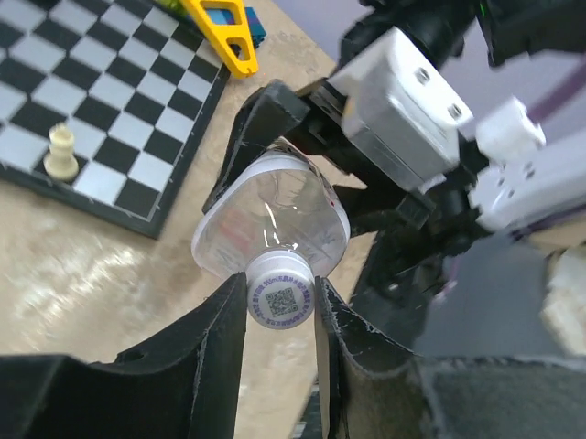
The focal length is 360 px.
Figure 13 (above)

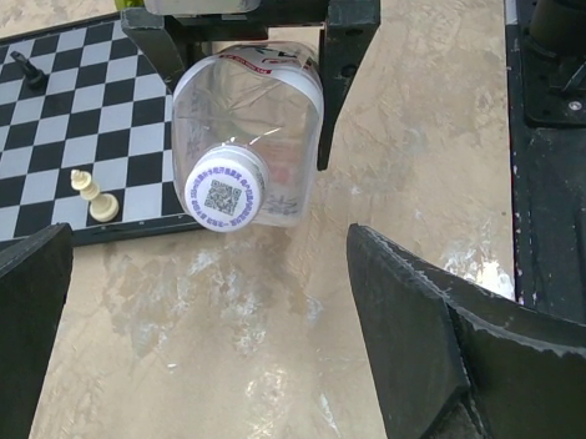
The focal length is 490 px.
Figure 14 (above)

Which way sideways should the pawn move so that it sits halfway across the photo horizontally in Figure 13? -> right
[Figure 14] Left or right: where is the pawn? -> left
